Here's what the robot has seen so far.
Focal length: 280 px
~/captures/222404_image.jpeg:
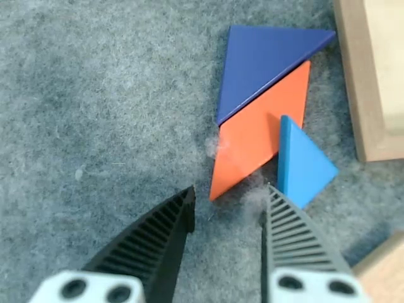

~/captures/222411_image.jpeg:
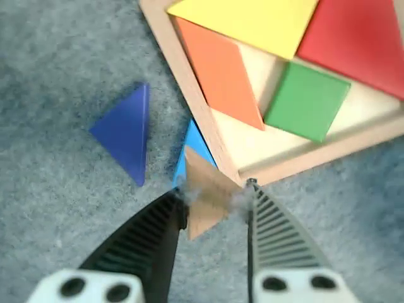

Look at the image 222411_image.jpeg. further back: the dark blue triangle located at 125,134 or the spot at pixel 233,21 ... the dark blue triangle located at 125,134
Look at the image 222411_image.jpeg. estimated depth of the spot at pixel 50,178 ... 19 centimetres
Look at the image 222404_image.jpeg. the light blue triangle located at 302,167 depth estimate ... 12 centimetres
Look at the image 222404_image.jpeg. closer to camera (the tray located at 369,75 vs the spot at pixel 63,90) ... the tray located at 369,75
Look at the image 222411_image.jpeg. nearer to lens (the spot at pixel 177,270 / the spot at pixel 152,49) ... the spot at pixel 152,49
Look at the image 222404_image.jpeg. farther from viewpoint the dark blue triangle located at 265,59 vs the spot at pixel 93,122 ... the spot at pixel 93,122
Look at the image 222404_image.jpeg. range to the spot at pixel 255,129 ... 12 centimetres
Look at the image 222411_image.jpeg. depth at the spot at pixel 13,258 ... 22 centimetres
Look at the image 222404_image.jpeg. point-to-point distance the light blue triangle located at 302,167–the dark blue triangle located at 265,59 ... 5 centimetres
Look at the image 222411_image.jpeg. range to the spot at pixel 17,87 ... 17 centimetres
